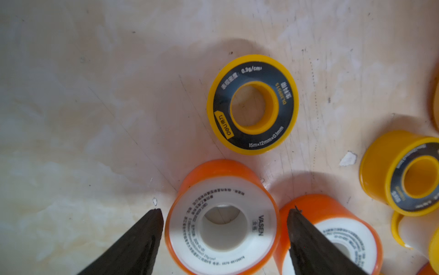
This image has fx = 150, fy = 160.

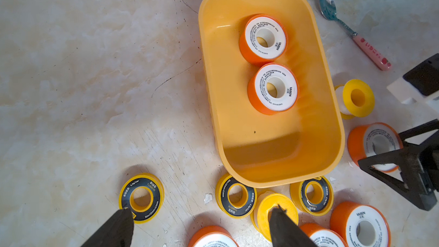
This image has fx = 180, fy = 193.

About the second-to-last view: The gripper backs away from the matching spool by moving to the left.
